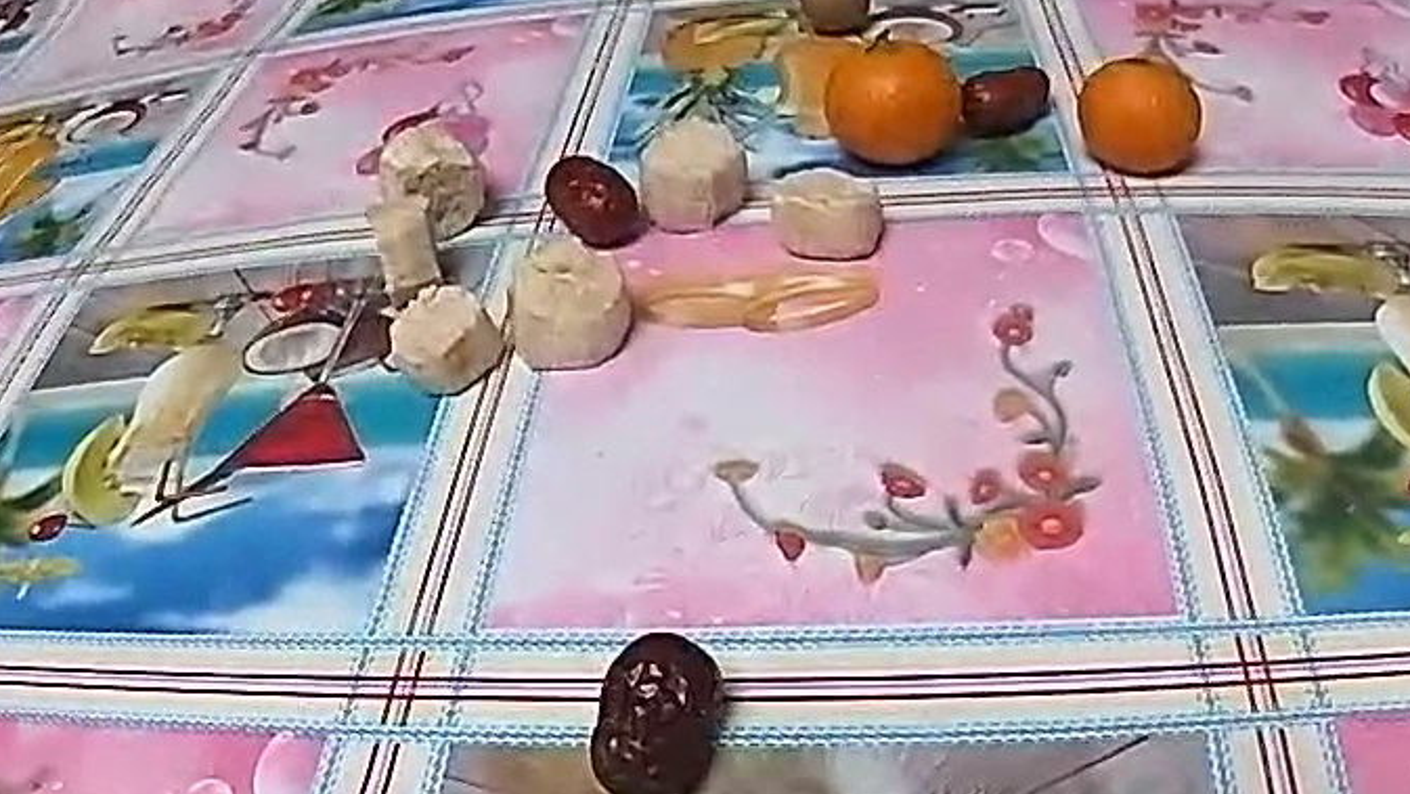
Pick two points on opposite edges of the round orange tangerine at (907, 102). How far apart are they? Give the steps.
Real size ~ 3.4 cm
Edges: (824, 107), (958, 99)
Size in the image = sqrt((958 - 824)**2 + (107 - 99)**2) = 134 px
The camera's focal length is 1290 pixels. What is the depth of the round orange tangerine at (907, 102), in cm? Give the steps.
Distance = focal length * real size / size in the image = 1290 * 3.4 / 134 = 32.7 cm
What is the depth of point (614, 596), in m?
0.230
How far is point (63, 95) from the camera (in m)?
0.476
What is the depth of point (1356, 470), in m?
0.223
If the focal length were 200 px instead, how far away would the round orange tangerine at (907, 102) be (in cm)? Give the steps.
Distance = focal length * real size / size in the image = 200 * 3.4 / 134 = 5.1 cm
